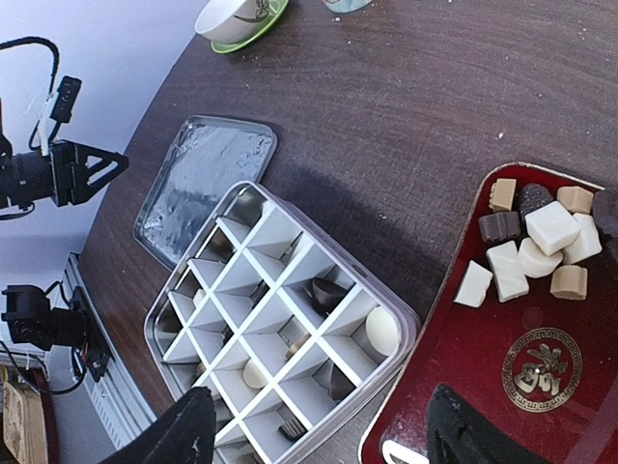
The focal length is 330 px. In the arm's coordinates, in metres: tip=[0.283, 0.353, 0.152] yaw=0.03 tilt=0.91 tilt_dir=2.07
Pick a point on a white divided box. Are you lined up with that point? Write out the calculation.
White divided box: pixel (275, 250)
Where the gripper would land if lowered vertically: (417, 371)
Offset right in the picture ≈ -0.097 m
Offset up in the picture ≈ 0.095 m
Picture right, in the arm's axes = (cos(yaw), sin(yaw)) = (cos(0.03), sin(0.03)) = (1.000, 0.030)
Picture up, in the arm's axes = (-sin(yaw), cos(yaw)) = (-0.030, 1.000)
Move = offset right × picture right + offset up × picture up = -0.097 × (1.000, 0.030) + 0.095 × (-0.030, 1.000) = (-0.100, 0.092) m
Goal = tip + move = (0.283, 0.353) + (-0.100, 0.092) = (0.183, 0.445) m
Length of the move = √((-0.100)² + 0.092²) = 0.136 m
Lined up (within 0.02 m)? 0.136 ≥ 0.02, so no
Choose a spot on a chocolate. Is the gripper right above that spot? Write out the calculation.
Chocolate: pixel (498, 227)
Where the gripper would land if lowered vertically: (417, 371)
Offset right in the picture ≈ 0.065 m
Offset up in the picture ≈ 0.082 m
Picture right, in the arm's axes = (cos(yaw), sin(yaw)) = (cos(0.03), sin(0.03)) = (1.000, 0.030)
Picture up, in the arm's axes = (-sin(yaw), cos(yaw)) = (-0.030, 1.000)
Move = offset right × picture right + offset up × picture up = 0.065 × (1.000, 0.030) + 0.082 × (-0.030, 1.000) = (0.063, 0.084) m
Goal = tip + move = (0.283, 0.353) + (0.063, 0.084) = (0.346, 0.437) m
Length of the move = √(0.063² + 0.084²) = 0.105 m
Lined up (within 0.02 m)? 0.105 ≥ 0.02, so no
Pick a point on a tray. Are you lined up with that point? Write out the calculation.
Tray: pixel (215, 154)
Where the gripper would land if lowered vertically: (417, 371)
Offset right in the picture ≈ -0.210 m
Offset up in the picture ≈ 0.240 m
Picture right, in the arm's axes = (cos(yaw), sin(yaw)) = (cos(0.03), sin(0.03)) = (1.000, 0.030)
Picture up, in the arm's axes = (-sin(yaw), cos(yaw)) = (-0.030, 1.000)
Move = offset right × picture right + offset up × picture up = -0.210 × (1.000, 0.030) + 0.240 × (-0.030, 1.000) = (-0.217, 0.234) m
Goal = tip + move = (0.283, 0.353) + (-0.217, 0.234) = (0.066, 0.587) m
Length of the move = √((-0.217)² + 0.234²) = 0.319 m
Lined up (within 0.02 m)? 0.319 ≥ 0.02, so no
